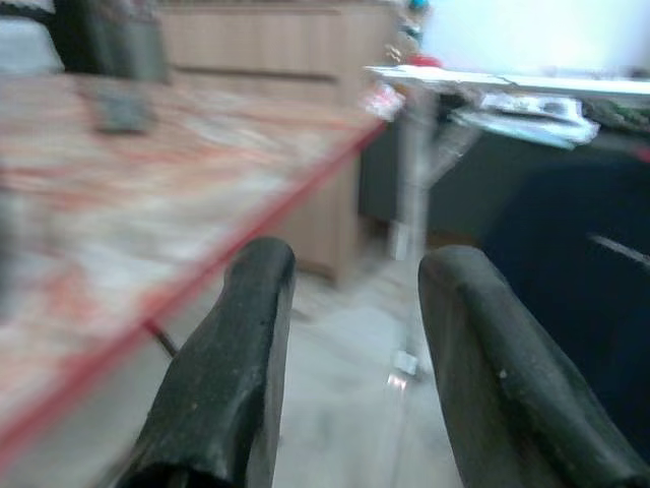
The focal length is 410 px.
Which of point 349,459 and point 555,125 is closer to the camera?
point 349,459

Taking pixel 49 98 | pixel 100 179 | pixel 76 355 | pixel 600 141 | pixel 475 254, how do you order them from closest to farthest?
1. pixel 475 254
2. pixel 76 355
3. pixel 100 179
4. pixel 49 98
5. pixel 600 141

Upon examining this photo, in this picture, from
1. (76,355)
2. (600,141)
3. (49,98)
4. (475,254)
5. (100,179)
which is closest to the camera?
(475,254)

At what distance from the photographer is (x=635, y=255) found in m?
0.450

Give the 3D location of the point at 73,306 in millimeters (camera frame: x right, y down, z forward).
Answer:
(-167, 40, 268)

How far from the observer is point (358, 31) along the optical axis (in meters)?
1.047

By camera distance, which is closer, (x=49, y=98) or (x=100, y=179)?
(x=100, y=179)

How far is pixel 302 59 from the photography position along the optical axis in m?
0.997

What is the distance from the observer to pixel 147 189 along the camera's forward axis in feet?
1.350

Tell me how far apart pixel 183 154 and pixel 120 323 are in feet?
0.982

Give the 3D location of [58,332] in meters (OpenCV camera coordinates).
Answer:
(-0.165, 0.054, 0.249)

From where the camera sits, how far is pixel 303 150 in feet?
1.733

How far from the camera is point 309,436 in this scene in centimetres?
91.5

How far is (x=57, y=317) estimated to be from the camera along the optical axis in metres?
0.259

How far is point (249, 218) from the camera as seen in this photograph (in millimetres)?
374

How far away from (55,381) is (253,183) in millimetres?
264

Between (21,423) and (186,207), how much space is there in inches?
8.40

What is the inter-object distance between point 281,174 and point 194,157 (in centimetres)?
11.8

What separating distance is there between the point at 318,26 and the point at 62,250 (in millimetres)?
838

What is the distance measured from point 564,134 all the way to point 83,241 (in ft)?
3.408

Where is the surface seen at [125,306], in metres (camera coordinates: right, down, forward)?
(-0.134, 0.041, 0.272)

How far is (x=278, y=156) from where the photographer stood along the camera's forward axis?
511 mm

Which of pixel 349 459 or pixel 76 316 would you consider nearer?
pixel 76 316
